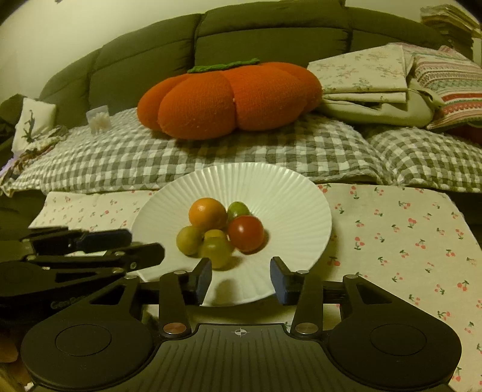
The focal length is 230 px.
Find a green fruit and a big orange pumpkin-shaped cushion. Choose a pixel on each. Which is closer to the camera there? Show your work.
Green fruit: pixel (189, 237), depth ≈ 21.6 cm
Big orange pumpkin-shaped cushion: pixel (206, 105), depth ≈ 29.2 cm
Depths: 21.6 < 29.2
Closer to the camera: green fruit
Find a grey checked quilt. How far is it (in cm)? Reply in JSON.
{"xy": [323, 149], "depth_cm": 32.0}
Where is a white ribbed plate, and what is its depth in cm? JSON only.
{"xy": [292, 208], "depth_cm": 24.5}
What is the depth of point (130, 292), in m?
0.07
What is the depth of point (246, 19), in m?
0.61
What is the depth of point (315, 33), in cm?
56.6
